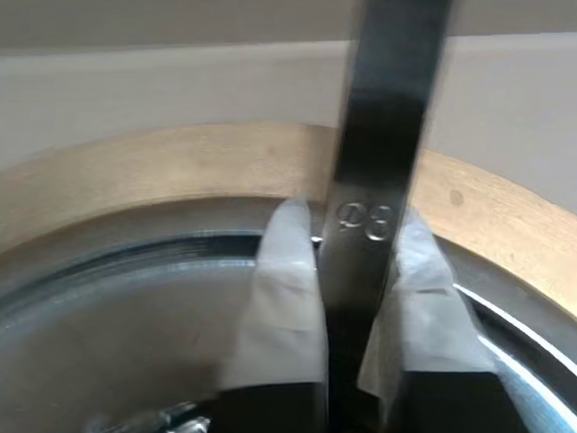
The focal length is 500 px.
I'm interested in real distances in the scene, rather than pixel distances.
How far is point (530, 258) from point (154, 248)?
0.337 feet

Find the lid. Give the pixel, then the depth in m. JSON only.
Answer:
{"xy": [40, 326], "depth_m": 0.126}

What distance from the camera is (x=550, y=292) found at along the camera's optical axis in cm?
12.7

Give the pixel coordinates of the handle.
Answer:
(391,114)

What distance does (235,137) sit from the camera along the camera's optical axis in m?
0.154

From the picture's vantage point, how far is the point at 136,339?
0.411 feet

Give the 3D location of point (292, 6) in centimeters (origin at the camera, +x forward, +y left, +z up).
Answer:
(18.1, -0.2, 7.5)

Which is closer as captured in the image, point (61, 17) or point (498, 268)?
point (498, 268)

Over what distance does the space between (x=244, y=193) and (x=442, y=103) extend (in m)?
0.084

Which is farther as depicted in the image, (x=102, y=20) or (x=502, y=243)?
(x=102, y=20)

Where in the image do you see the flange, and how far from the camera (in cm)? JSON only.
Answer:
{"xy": [115, 166], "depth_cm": 14.8}

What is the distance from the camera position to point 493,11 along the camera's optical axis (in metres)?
0.188

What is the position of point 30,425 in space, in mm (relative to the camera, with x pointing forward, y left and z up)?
(115, 61, -50)

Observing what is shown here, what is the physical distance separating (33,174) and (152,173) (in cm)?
3.5

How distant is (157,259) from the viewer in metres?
0.135

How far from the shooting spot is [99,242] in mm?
133

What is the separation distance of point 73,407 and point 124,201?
0.183 ft

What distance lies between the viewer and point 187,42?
188 millimetres

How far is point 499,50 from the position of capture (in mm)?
195
